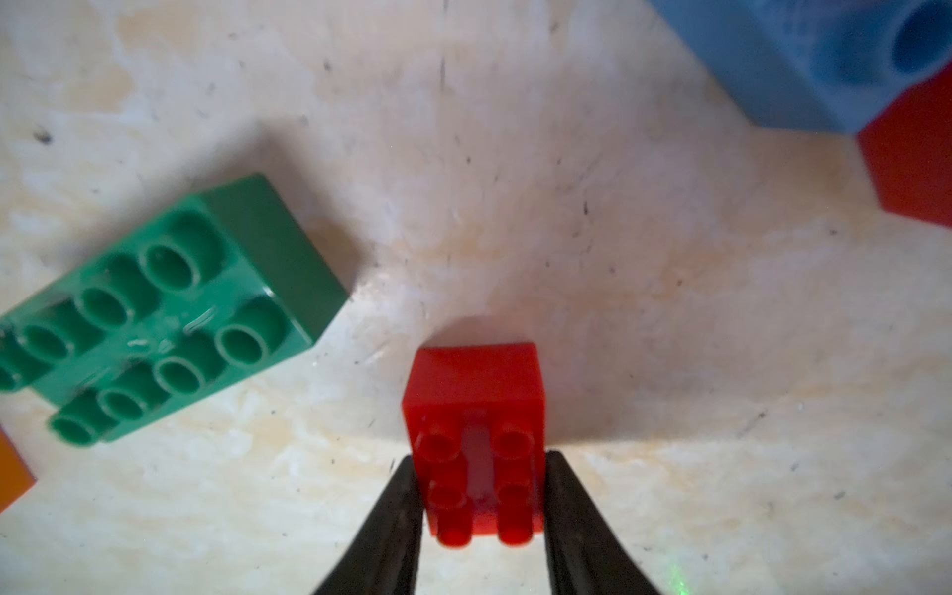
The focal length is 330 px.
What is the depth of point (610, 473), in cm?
11.3
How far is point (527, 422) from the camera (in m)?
0.07
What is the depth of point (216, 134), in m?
0.07
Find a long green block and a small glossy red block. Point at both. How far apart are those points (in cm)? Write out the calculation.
Long green block: at (213, 294), depth: about 6.2 cm
Small glossy red block: at (474, 399), depth: about 7.3 cm
Difference in the image plane: about 5.3 cm
Depth difference = 7.3 - 6.2 = 1.1 cm
Straight-line distance = sqrt(difference in the image plane^2 + depth difference^2) = sqrt(5.3^2 + 1.1^2) = 5.4 cm
